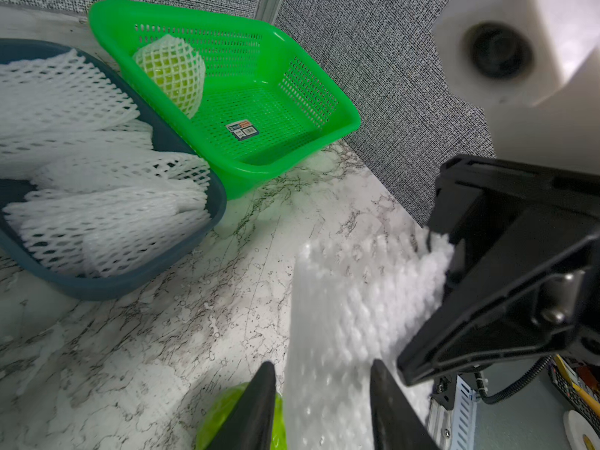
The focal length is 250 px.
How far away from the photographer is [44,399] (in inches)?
7.57

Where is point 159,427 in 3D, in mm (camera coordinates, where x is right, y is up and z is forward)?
(-113, -154, 210)

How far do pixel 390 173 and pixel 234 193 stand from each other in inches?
19.10

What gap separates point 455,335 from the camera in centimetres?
8.2

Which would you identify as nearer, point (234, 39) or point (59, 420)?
point (59, 420)

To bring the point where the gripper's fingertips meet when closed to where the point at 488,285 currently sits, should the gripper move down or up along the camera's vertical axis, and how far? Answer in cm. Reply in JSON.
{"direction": "up", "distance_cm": 3.3}

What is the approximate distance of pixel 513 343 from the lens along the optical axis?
0.295 feet

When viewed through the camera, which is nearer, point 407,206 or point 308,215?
point 308,215

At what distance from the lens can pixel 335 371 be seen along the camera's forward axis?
0.088m

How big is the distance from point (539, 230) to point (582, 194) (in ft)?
0.060

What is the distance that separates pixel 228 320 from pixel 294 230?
6.42 inches

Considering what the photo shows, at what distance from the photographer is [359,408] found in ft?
0.285

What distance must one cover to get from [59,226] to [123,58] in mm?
172

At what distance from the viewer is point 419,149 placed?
60.9 centimetres

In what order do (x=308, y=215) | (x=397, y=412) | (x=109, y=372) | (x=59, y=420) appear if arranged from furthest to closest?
(x=308, y=215)
(x=109, y=372)
(x=59, y=420)
(x=397, y=412)

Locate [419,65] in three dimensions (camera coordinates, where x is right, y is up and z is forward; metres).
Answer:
(0.265, 0.329, 0.539)

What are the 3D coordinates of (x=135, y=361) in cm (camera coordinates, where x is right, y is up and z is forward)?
(-14.0, -11.0, 22.5)

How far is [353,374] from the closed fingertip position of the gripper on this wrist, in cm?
1.4

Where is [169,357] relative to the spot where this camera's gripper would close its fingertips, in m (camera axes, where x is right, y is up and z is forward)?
(-0.126, -0.062, 0.143)

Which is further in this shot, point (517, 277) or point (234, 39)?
point (234, 39)

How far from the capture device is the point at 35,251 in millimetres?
189

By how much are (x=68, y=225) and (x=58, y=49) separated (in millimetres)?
197

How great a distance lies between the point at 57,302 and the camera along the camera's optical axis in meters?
0.222

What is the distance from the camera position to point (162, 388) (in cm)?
22.4

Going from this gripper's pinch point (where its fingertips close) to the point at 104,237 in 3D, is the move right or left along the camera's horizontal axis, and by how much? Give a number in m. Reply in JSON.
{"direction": "left", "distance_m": 0.158}

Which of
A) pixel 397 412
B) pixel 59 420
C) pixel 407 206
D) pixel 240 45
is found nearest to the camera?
pixel 397 412

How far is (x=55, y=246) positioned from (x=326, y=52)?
65.9 cm
